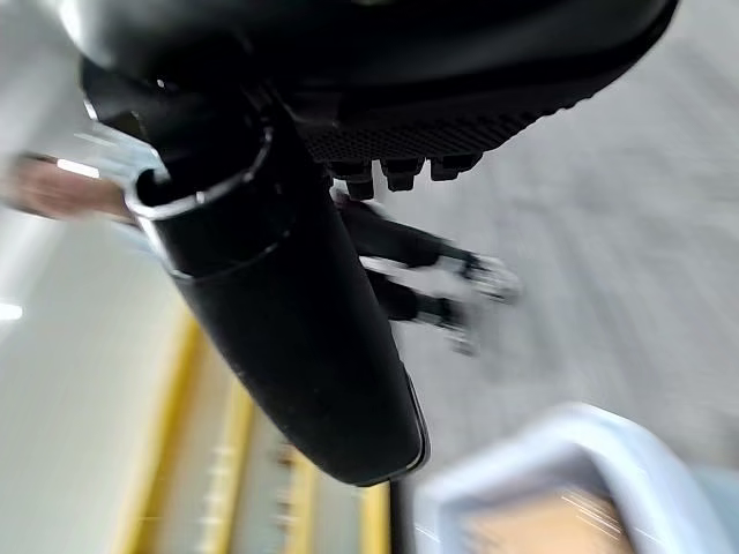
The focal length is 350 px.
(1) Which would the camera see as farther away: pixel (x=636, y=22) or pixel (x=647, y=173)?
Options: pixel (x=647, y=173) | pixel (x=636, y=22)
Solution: pixel (x=647, y=173)
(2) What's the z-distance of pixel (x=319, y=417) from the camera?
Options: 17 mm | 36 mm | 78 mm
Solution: 78 mm
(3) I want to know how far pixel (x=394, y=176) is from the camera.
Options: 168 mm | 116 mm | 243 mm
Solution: 116 mm
